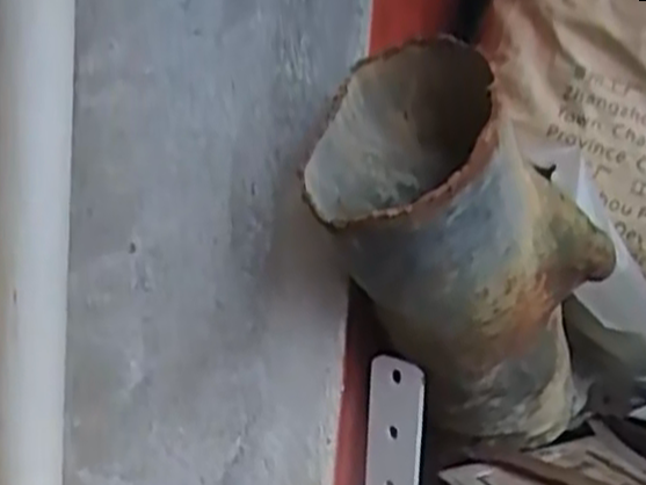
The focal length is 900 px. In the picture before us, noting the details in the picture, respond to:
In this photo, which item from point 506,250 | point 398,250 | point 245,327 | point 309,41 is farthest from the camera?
point 245,327

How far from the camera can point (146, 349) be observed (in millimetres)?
589

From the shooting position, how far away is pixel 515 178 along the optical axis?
1.489ft

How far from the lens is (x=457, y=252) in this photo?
0.437m

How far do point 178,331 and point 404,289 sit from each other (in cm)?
18.2

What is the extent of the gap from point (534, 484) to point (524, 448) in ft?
0.152

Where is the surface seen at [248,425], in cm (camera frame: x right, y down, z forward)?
(-4.8, 11.8, 57.8)

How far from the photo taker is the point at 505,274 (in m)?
0.476

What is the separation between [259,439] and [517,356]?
172 millimetres

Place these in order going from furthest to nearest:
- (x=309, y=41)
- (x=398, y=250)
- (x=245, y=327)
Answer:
(x=245, y=327) → (x=309, y=41) → (x=398, y=250)

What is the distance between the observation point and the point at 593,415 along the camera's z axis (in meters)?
0.715

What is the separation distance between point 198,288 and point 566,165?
0.766ft

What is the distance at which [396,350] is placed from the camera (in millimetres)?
591

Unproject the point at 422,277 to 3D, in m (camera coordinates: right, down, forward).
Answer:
(0.049, 0.017, 0.445)

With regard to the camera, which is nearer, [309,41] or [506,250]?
[506,250]

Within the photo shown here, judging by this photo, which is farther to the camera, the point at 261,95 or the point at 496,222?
the point at 261,95

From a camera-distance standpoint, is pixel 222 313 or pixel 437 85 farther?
pixel 222 313

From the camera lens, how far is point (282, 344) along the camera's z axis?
565 millimetres

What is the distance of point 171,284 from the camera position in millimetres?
562

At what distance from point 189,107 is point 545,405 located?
0.317 m

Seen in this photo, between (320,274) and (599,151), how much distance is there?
0.650 ft

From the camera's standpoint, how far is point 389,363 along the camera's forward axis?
1.888ft

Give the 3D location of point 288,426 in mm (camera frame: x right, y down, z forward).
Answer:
(-22, 117, 574)
